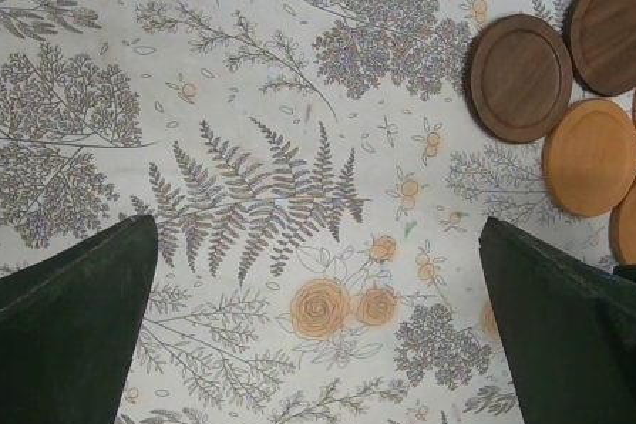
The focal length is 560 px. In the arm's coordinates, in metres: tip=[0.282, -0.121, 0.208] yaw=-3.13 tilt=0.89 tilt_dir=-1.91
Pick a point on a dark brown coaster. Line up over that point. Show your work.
Dark brown coaster: at (612, 34)
Where the gripper would land: (198, 177)
Offset right in the image ≈ 0.303 m
Offset up in the image ≈ 0.099 m
Image right, in the arm's axes = (cos(yaw), sin(yaw)) = (cos(-3.13), sin(-3.13)) = (-1.000, -0.012)
Image up, in the arm's axes = (-sin(yaw), cos(yaw)) = (0.012, -1.000)
Move = offset right * image right + offset up * image up = 0.303 * (-1.000, -0.012) + 0.099 * (0.012, -1.000) = (-0.302, -0.103) m
Target = tip + move = (0.282, -0.121) + (-0.302, -0.103) = (-0.020, -0.224) m
Length of the move = sqrt((-0.302)^2 + (-0.103)^2) = 0.319 m
Already lined up (within 0.02 m)? 0.319 >= 0.02, so no
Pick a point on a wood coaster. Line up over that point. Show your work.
Wood coaster: at (521, 66)
Where the gripper would land: (198, 177)
Offset right in the image ≈ 0.221 m
Offset up in the image ≈ 0.072 m
Image right, in the arm's axes = (cos(yaw), sin(yaw)) = (cos(-3.13), sin(-3.13)) = (-1.000, -0.012)
Image up, in the arm's axes = (-sin(yaw), cos(yaw)) = (0.012, -1.000)
Move = offset right * image right + offset up * image up = 0.221 * (-1.000, -0.012) + 0.072 * (0.012, -1.000) = (-0.220, -0.075) m
Target = tip + move = (0.282, -0.121) + (-0.220, -0.075) = (0.062, -0.196) m
Length of the move = sqrt((-0.220)^2 + (-0.075)^2) = 0.232 m
Already lined up (within 0.02 m)? 0.232 >= 0.02, so no
